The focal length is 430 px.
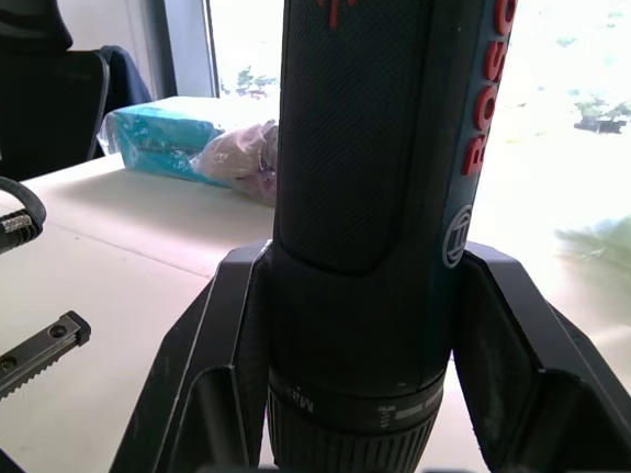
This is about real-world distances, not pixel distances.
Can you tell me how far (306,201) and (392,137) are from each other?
0.02m

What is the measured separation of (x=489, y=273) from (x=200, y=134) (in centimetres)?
52.3

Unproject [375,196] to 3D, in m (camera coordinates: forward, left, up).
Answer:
(0.066, -0.009, 0.006)

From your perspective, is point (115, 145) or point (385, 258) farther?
point (115, 145)

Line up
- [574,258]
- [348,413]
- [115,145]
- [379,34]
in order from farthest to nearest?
[115,145]
[574,258]
[348,413]
[379,34]

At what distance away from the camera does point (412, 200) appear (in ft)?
0.21

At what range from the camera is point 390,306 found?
72 millimetres

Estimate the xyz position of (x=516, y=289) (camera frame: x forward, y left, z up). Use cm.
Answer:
(7.0, -3.2, -0.9)

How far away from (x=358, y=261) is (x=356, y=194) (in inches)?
0.43

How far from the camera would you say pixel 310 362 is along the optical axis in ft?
0.26

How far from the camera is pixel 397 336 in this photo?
0.07 m

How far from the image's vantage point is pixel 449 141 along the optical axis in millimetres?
63

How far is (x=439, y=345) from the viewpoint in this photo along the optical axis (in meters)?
0.08

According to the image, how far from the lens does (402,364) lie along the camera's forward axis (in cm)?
7.7

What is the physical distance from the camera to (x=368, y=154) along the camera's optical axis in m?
0.06

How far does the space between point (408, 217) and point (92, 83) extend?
106.6cm

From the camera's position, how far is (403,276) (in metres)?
0.07

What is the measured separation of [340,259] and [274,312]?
0.064 ft

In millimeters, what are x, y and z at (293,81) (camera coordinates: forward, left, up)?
(68, 4, 25)

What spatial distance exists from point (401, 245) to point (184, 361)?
37 mm

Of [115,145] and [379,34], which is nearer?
[379,34]

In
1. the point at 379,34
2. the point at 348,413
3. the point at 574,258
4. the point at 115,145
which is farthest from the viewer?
the point at 115,145
